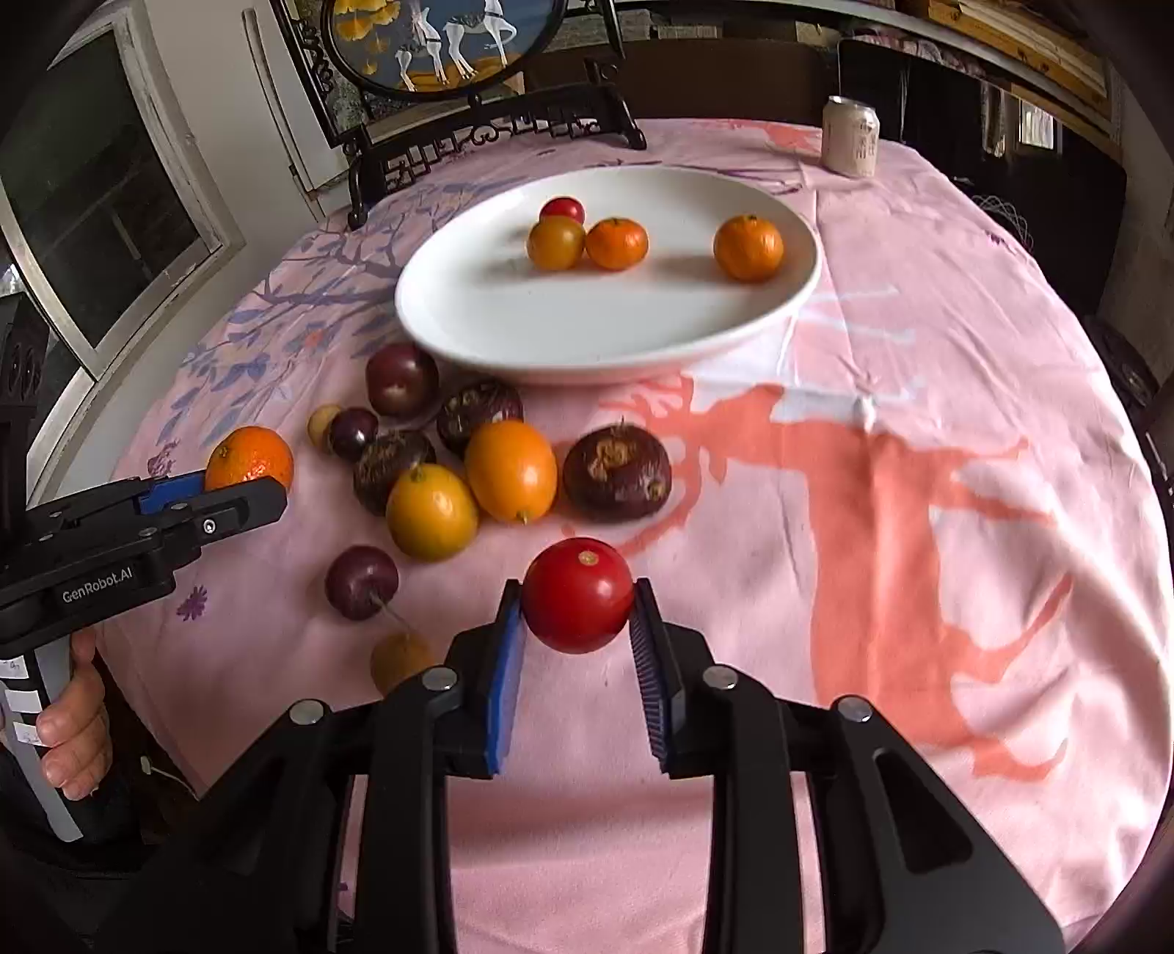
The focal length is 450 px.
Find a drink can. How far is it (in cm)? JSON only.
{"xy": [849, 136], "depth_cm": 30.1}
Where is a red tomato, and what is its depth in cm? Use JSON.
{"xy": [577, 605], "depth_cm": 10.6}
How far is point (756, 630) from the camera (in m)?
0.136
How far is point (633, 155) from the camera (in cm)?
41.7
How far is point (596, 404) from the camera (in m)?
0.204
